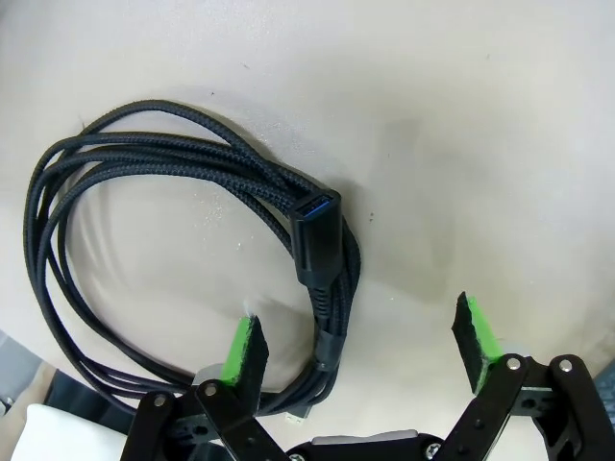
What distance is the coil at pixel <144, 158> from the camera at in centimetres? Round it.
12 cm
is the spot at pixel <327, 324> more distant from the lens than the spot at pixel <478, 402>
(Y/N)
Y
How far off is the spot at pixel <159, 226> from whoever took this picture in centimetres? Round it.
15 cm
